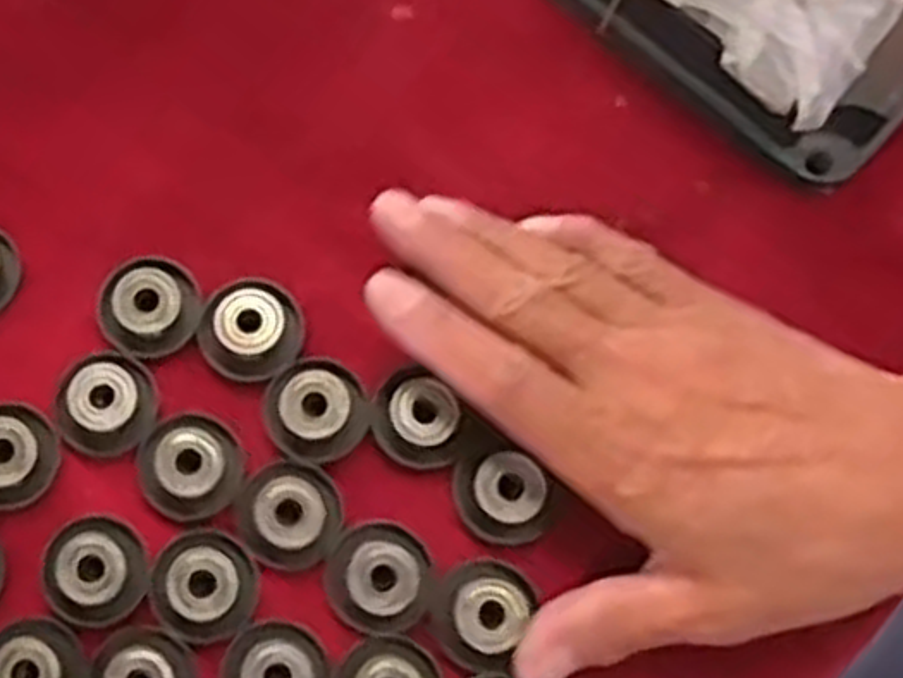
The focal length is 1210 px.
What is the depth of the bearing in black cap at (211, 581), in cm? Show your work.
Edges: (205, 530), (205, 646)
True size ≈ 3.5 cm
Size in pixels = 646 - 530 = 116 px
Distance = focal length · true size / size in pixels = 1210 · 3.5 / 116 = 36.5 cm
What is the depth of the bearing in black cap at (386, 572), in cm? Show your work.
Edges: (378, 522), (378, 634)
True size ≈ 3.4 cm
Size in pixels = 634 - 522 = 112 px
Distance = focal length · true size / size in pixels = 1210 · 3.4 / 112 = 36.7 cm
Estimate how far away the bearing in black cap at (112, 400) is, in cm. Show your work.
Edges: (106, 354), (106, 458)
True size ≈ 3.3 cm
Size in pixels = 458 - 354 = 104 px
Distance = focal length · true size / size in pixels = 1210 · 3.3 / 104 = 38.4 cm
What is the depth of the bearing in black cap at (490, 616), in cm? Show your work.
Edges: (507, 566), (457, 663)
True size ≈ 3.3 cm
Size in pixels = √((507 - 457)² + (663 - 566)²) = 109 px
Distance = focal length · true size / size in pixels = 1210 · 3.3 / 109 = 36.6 cm
